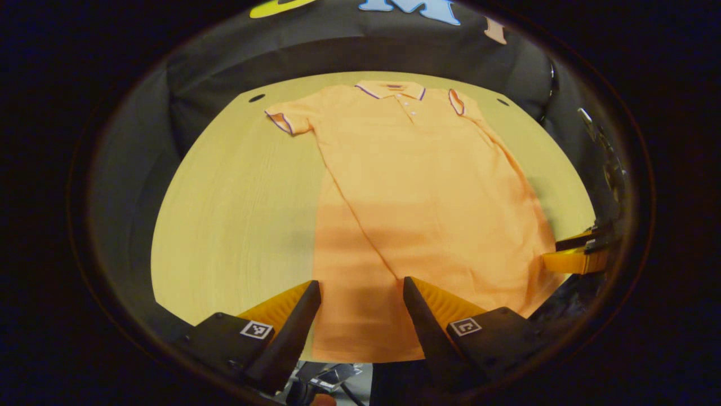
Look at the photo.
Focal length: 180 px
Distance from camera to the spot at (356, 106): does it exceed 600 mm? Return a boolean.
False
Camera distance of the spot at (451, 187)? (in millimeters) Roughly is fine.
209 mm
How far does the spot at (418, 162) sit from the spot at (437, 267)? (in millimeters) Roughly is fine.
155 mm
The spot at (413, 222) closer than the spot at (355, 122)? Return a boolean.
True
